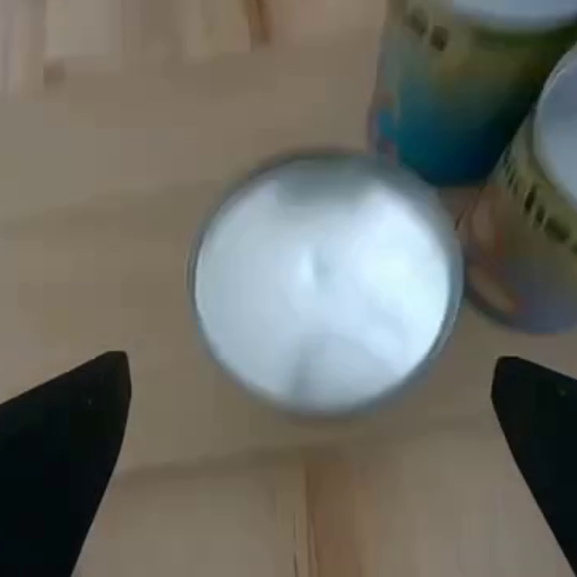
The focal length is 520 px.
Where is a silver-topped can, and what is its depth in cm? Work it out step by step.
Location: (321, 281)
Endpoints: (325, 157), (325, 411)
Size in the image = 411 − 157 = 254 px
True size ≈ 6.6 cm
Distance from the camera = focal length × true size ÷ size in the image = 520 × 6.6 ÷ 254 = 13.5 cm
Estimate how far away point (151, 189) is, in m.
0.242
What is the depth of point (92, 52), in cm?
31.6
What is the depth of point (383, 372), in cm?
12.5
